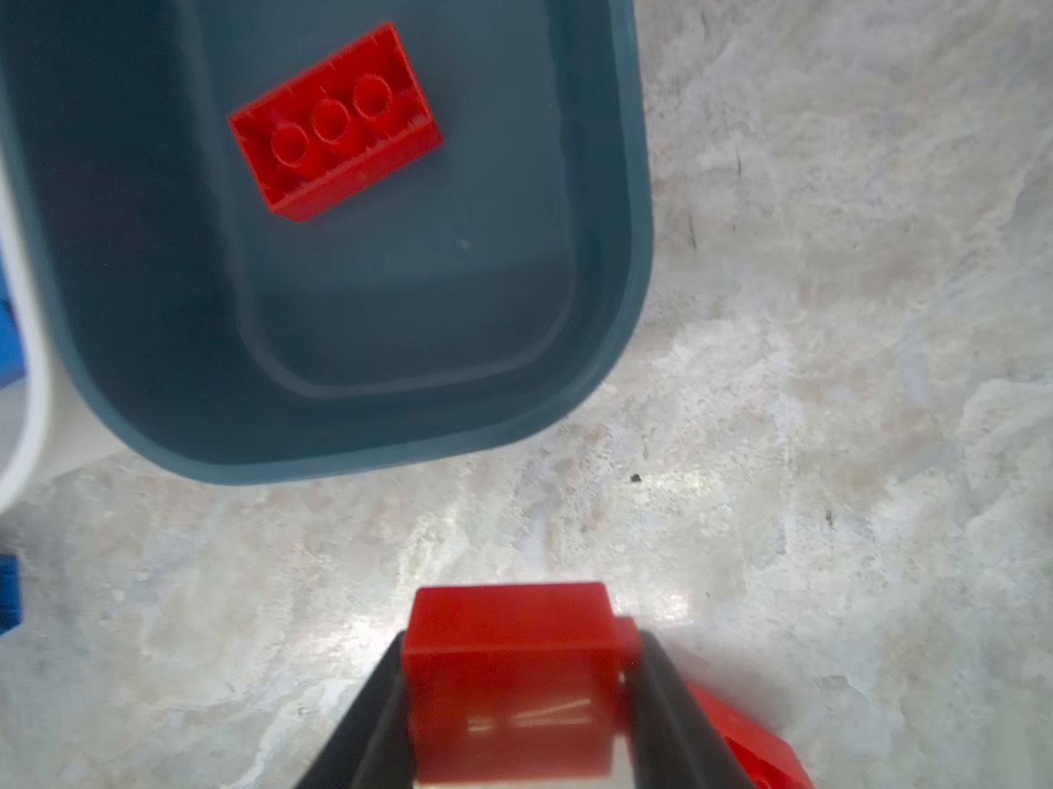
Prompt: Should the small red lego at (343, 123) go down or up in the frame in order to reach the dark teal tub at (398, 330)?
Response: down

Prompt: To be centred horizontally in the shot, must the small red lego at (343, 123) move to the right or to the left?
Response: right

